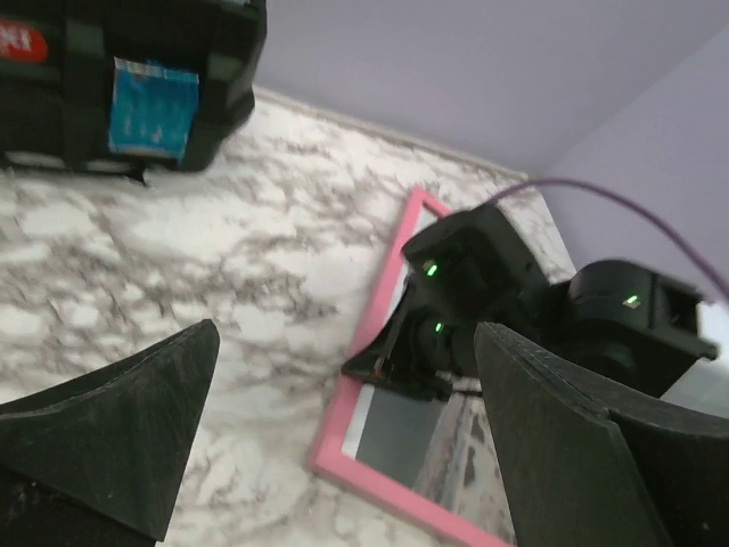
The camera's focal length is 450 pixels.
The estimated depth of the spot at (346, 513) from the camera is 0.42 m.
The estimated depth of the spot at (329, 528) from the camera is 0.40 m.
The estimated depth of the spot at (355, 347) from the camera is 0.51 m.
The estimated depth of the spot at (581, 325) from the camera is 0.25 m.
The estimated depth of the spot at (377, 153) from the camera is 0.72 m.
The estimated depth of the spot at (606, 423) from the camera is 0.07 m.
